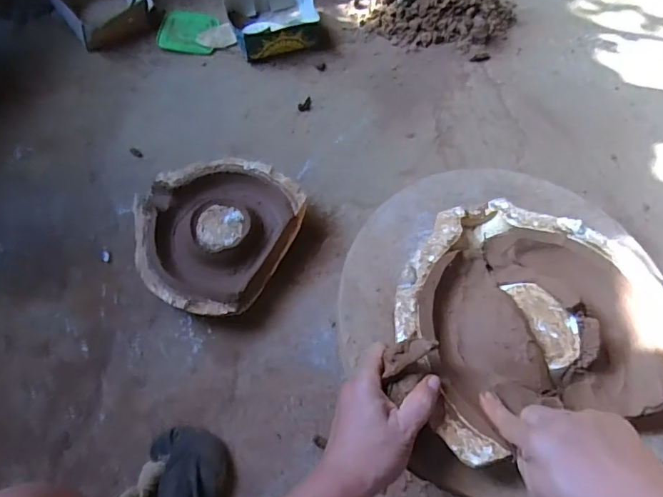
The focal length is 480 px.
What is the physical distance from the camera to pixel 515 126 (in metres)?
1.079

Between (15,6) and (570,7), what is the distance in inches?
55.58

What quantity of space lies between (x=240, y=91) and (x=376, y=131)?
0.323m

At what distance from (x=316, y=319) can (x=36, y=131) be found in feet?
2.321

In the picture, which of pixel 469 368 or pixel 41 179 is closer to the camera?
pixel 469 368

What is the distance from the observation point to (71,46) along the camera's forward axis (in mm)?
1108

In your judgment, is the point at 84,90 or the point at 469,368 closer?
the point at 469,368

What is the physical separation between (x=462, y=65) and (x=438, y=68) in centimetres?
6.0

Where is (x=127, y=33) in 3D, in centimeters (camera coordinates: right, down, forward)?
(-47.4, -50.1, 111.2)

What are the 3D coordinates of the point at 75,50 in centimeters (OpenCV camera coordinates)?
(-59.1, -45.7, 110.6)

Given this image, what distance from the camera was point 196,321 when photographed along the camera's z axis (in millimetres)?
824

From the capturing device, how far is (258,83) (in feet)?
3.585

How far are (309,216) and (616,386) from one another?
0.600 m

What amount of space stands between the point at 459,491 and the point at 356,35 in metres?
1.049

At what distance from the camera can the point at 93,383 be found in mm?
761

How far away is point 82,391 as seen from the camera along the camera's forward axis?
2.478 ft

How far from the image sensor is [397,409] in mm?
423

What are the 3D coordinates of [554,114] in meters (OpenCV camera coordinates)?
(0.514, -0.309, 1.096)

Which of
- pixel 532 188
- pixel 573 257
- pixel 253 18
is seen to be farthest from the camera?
pixel 253 18

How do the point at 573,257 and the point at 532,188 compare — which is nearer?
the point at 573,257

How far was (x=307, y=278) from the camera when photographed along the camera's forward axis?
88.0 centimetres

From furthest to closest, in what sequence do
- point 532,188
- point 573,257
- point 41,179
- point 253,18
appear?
point 253,18
point 41,179
point 532,188
point 573,257

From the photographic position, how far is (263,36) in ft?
3.527
